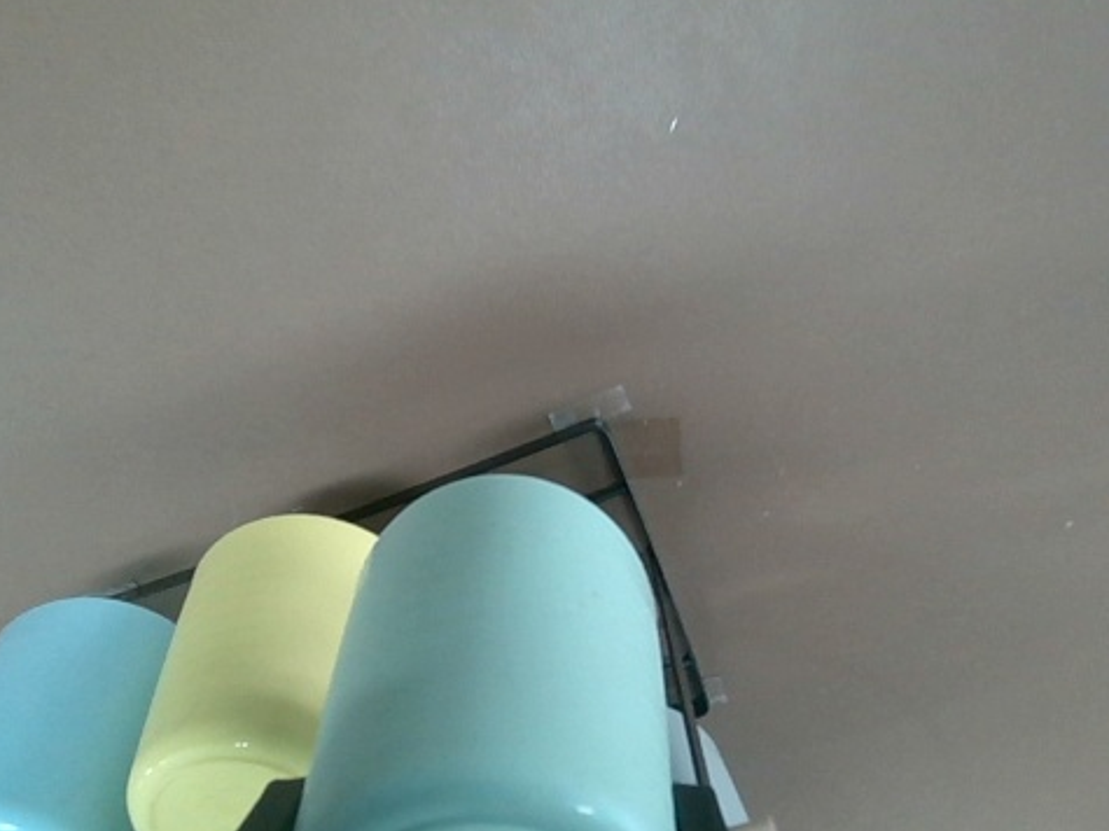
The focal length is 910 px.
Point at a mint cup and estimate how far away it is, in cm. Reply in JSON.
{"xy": [484, 706], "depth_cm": 13.7}
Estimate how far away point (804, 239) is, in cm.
32.3
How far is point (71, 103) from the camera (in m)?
0.308
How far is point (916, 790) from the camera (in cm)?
39.7
